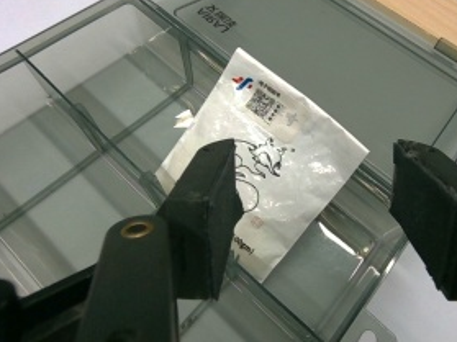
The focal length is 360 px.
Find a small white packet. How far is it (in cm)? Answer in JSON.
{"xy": [300, 156], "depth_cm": 16.1}
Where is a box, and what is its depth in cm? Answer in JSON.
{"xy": [59, 135], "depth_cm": 19.2}
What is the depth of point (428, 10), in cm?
31.0
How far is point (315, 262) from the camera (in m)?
0.18
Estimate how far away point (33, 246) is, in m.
0.17
